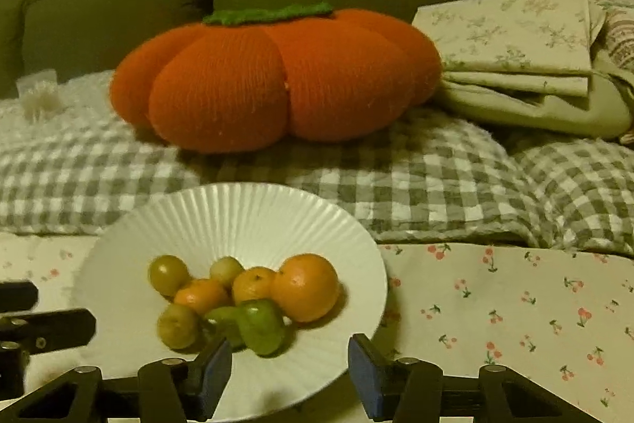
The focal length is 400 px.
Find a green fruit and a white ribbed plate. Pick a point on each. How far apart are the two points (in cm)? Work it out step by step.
Green fruit: at (261, 321), depth ≈ 21.6 cm
White ribbed plate: at (252, 222), depth ≈ 31.0 cm
Difference in the image plane ≈ 6.2 cm
Depth difference = 31.0 - 21.6 = 9.4 cm
Straight-line distance = sqrt(difference in the image plane^2 + depth difference^2) = sqrt(6.2^2 + 9.4^2) = 11.3 cm
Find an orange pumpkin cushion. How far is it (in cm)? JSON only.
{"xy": [335, 78], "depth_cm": 29.1}
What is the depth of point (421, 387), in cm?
8.3
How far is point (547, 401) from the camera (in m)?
0.07
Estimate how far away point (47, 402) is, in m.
0.07
